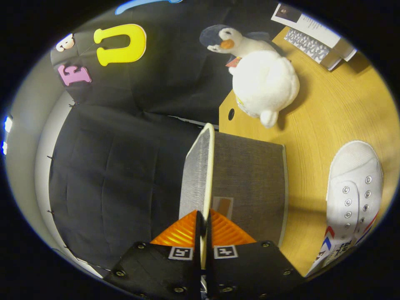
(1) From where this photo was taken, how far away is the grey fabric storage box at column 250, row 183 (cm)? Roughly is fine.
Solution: 18 centimeters.
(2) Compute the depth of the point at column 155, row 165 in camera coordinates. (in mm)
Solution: 909 millimeters.
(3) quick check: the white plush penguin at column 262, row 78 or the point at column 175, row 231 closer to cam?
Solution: The point at column 175, row 231.
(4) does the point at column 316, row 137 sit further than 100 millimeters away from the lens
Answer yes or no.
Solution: Yes.
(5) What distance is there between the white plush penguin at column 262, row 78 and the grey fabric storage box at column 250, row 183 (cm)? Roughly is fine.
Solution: 21 centimeters.
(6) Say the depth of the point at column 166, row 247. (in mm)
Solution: 64 millimeters.
